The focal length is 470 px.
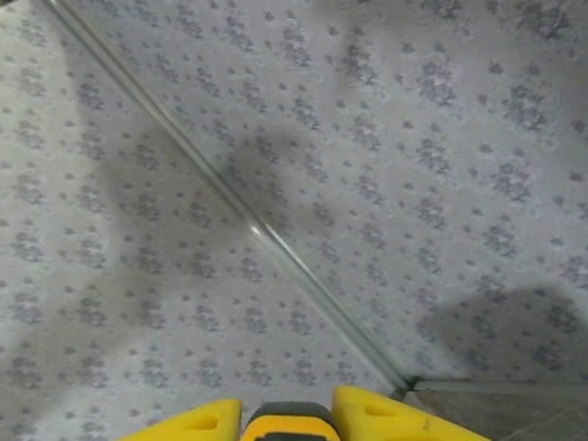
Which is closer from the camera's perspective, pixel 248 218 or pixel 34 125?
pixel 34 125

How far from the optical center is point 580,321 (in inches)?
22.06

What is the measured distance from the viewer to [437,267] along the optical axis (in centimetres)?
65.3

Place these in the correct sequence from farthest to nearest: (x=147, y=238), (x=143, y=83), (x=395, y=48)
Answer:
(x=143, y=83) → (x=147, y=238) → (x=395, y=48)

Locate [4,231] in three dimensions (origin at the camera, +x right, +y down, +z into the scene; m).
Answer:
(-0.412, 0.015, 0.655)

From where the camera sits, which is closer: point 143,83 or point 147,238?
point 147,238

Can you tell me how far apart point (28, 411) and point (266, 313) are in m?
0.382

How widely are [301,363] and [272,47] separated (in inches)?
20.54

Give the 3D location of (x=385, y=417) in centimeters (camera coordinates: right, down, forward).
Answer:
(1.5, 3.2, 7.5)

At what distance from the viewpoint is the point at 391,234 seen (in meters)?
0.669

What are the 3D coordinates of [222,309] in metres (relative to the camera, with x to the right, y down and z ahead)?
(-0.119, 0.149, 0.779)

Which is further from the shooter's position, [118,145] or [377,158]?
[118,145]

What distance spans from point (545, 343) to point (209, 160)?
0.588 metres

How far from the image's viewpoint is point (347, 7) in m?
0.490

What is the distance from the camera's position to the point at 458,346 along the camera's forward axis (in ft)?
2.426

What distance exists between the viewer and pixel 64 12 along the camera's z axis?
0.770m

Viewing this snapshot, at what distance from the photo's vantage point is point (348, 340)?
0.877 m

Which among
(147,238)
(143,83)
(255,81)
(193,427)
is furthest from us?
(143,83)

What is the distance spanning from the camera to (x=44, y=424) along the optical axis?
24.08 inches

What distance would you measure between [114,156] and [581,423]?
2.468ft

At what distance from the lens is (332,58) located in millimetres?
541

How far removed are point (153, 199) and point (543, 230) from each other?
0.566 meters

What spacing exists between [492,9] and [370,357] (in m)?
0.645
